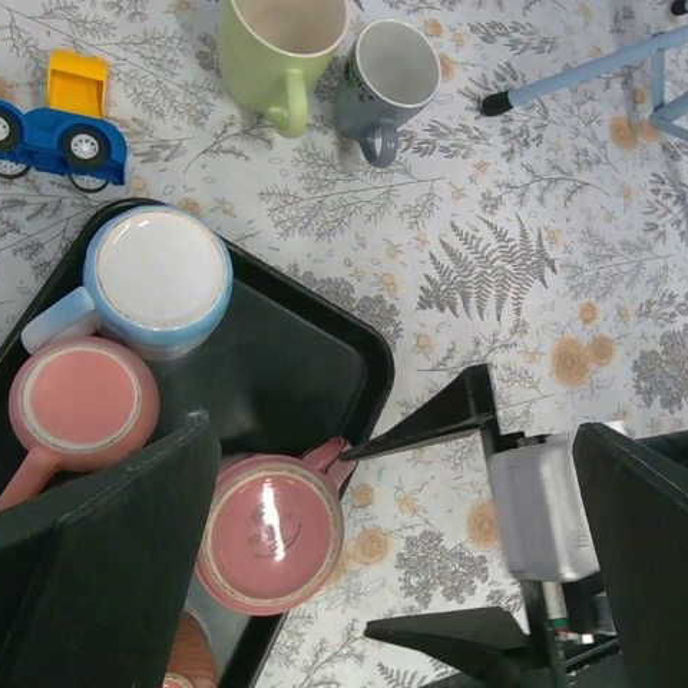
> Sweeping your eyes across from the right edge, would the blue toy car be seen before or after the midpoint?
After
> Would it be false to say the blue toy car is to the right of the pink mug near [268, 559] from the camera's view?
Yes
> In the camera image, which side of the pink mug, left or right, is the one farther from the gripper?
Left
